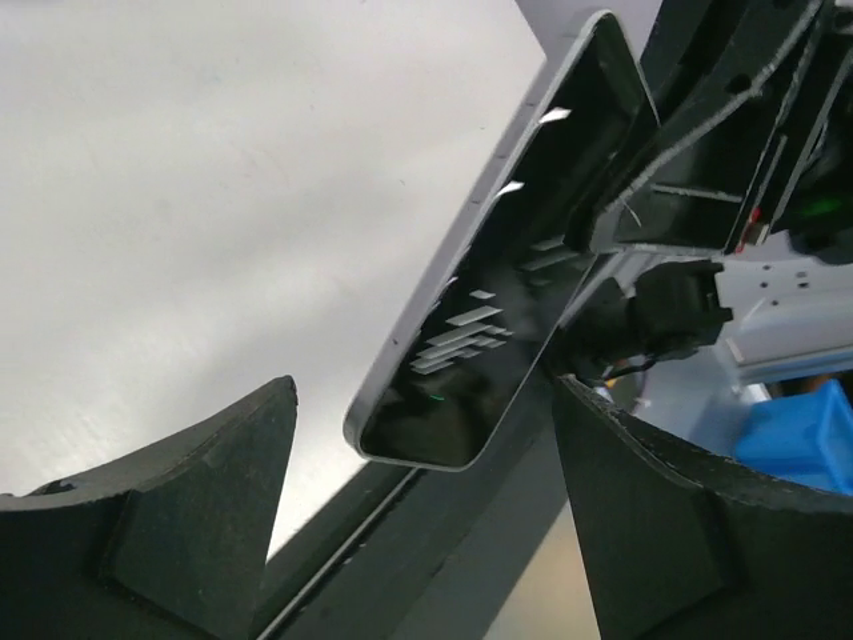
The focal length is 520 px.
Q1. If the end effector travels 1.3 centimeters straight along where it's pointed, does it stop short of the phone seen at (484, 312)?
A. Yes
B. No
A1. A

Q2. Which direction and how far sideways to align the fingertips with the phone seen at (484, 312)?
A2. 1.8 centimeters to the right

